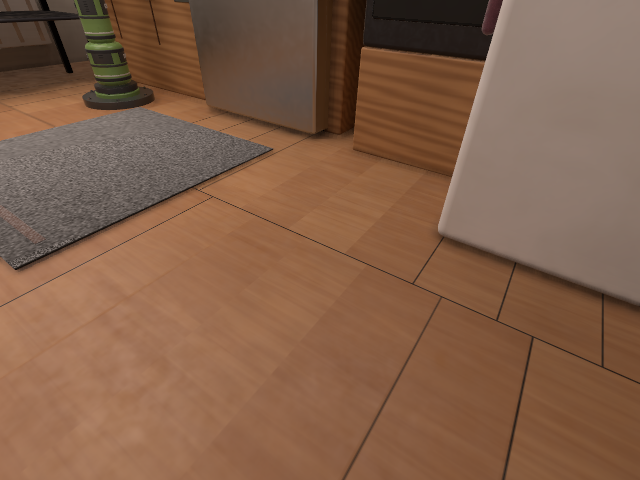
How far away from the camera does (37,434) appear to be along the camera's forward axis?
1.962 ft

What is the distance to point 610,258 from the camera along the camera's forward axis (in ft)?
2.777

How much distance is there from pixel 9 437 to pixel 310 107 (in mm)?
1574

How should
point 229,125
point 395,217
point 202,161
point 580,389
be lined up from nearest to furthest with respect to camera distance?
point 580,389, point 395,217, point 202,161, point 229,125

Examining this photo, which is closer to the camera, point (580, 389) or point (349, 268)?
point (580, 389)

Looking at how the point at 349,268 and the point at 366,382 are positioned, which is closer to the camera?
the point at 366,382

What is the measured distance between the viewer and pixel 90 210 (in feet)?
3.796

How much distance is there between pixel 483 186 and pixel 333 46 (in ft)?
3.582

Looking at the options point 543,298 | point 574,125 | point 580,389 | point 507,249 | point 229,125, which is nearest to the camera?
point 580,389

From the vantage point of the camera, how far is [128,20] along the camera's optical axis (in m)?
2.339

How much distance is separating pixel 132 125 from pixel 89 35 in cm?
65.8

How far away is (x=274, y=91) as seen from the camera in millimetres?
1766

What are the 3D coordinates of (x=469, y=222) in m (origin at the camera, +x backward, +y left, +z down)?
(-1.011, -0.449, -0.053)

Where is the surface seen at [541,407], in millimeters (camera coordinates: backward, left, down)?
(-661, -435, 329)

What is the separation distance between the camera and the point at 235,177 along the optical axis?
1.407 m

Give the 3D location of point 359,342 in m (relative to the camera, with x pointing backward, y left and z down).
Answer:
(-0.770, -0.090, 0.235)

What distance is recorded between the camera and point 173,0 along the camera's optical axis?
6.633 ft

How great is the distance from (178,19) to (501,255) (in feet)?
7.419

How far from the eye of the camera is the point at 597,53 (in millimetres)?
680

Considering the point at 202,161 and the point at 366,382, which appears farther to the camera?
the point at 202,161

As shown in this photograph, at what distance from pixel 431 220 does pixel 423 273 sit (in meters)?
0.292

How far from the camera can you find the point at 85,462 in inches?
22.26

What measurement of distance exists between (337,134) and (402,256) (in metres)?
1.040
